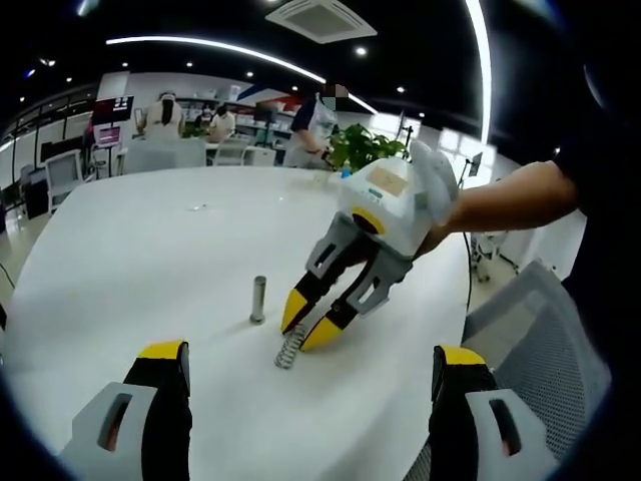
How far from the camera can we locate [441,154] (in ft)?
0.362

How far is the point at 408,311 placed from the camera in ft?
0.928

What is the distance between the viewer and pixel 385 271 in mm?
174

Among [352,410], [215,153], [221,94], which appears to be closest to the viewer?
[352,410]

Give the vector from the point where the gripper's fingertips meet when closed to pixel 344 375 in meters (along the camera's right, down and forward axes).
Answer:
(0.023, 0.062, 0.060)

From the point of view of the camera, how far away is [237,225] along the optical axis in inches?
16.14

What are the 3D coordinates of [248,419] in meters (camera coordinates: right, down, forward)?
(-0.052, 0.131, 0.118)

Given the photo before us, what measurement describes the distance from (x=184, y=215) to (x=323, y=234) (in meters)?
0.313

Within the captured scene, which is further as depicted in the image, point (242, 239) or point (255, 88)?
point (255, 88)

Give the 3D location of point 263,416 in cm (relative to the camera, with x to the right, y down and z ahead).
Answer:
(-4.1, 13.1, 12.4)

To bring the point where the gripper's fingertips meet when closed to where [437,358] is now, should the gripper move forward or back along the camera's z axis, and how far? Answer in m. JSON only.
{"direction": "back", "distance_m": 0.026}

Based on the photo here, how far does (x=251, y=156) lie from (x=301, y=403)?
10.560 ft

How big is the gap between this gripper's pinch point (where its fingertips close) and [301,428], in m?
0.082

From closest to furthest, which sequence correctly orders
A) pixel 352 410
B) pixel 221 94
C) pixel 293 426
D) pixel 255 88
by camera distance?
pixel 293 426
pixel 352 410
pixel 221 94
pixel 255 88

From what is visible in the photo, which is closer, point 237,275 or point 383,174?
point 383,174

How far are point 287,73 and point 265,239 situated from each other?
572.7cm

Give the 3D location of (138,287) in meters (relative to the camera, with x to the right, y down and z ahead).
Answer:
(-0.224, 0.048, 0.195)

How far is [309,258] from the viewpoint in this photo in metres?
0.201

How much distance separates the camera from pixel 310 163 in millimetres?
1501

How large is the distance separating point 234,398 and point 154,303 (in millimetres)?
145

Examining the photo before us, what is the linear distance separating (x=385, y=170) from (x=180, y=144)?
1147mm

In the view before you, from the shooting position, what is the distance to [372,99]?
13.727 ft

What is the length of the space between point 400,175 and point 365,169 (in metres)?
0.024

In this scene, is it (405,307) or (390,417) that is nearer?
(390,417)

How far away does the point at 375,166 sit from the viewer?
13.0 cm

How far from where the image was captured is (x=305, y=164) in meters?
1.511

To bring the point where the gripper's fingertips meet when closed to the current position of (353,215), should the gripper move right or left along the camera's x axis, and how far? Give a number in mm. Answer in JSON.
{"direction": "right", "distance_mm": 22}
